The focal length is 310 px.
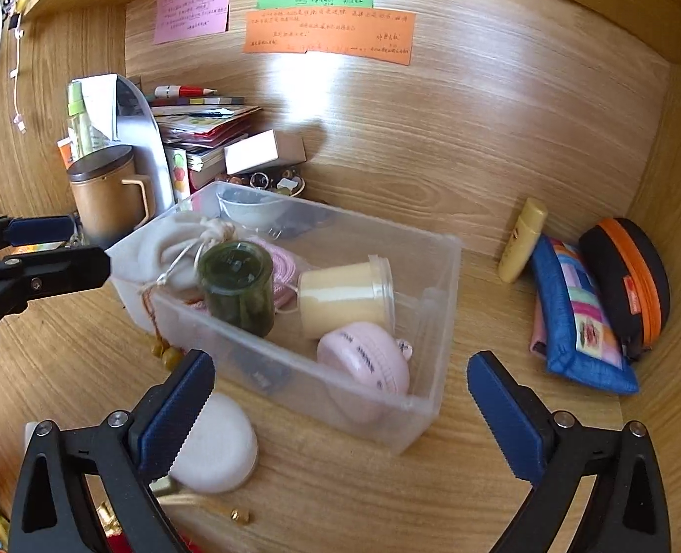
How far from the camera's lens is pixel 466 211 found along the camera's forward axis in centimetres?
34.8

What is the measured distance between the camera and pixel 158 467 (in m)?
0.06

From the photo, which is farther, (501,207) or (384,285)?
(501,207)

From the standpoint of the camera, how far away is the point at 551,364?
19.9 centimetres

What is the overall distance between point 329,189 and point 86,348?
0.34m

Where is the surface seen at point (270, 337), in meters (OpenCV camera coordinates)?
(-0.057, 0.050, 0.245)

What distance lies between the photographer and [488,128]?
0.28 m

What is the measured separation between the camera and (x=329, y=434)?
0.622 ft

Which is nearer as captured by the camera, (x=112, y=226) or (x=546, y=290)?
(x=546, y=290)

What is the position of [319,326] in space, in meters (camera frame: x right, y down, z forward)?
(-0.014, 0.034, 0.203)

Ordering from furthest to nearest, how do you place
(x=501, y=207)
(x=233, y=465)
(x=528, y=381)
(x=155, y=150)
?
(x=501, y=207) > (x=155, y=150) > (x=528, y=381) > (x=233, y=465)

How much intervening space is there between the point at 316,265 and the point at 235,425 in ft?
0.65

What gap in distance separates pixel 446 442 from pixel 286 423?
0.12m

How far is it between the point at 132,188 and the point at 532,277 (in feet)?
1.67

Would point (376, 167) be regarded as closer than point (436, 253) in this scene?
No

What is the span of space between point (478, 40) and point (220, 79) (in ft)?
1.08

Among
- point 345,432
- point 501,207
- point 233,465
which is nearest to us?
point 233,465

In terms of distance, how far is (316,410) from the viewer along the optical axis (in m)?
0.18

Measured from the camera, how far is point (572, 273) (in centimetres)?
24.3

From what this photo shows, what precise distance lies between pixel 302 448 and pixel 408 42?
1.256ft

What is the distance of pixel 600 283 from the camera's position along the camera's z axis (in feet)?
0.72

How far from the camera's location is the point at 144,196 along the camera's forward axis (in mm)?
279

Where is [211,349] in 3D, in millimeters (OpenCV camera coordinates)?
(-84, 48, 183)
